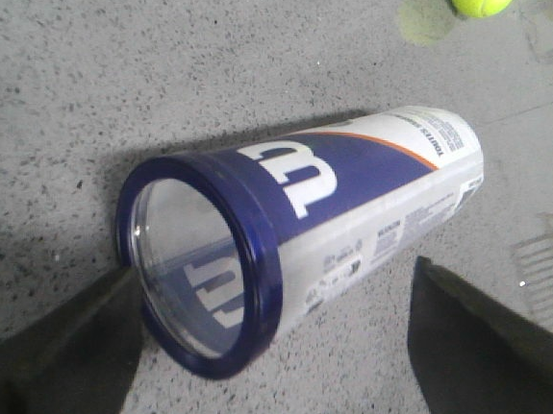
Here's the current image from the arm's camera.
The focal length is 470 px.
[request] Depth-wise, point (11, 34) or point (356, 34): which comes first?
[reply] Point (11, 34).
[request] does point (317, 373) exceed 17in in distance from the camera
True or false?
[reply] False.
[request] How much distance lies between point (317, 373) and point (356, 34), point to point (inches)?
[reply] 9.6in.
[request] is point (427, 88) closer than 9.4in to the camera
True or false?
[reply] False.
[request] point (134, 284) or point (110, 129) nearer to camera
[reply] Point (134, 284).
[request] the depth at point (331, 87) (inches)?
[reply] 12.4in.
